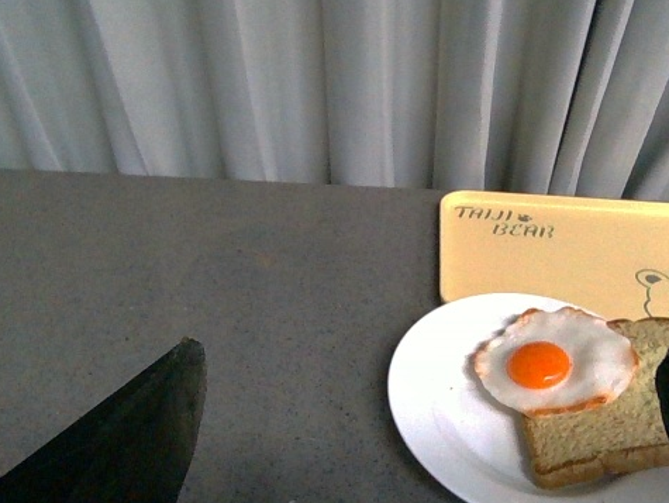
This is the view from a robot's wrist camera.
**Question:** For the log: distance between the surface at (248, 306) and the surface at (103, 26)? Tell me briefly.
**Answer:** About 341 mm.

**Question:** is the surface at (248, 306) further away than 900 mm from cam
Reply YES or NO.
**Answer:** NO

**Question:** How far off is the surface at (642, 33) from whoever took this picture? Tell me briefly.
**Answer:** It's 535 mm away.

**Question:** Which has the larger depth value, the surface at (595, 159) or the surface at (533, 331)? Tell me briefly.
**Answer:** Farther: the surface at (595, 159)

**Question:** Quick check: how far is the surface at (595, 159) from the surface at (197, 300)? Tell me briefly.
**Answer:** 465 mm or so.

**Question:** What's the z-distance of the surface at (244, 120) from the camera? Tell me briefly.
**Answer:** About 656 mm.

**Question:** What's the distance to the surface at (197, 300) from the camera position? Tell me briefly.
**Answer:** The camera is 519 mm from the surface at (197, 300).

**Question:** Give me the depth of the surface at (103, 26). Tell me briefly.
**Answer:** It's roughly 600 mm from the lens.

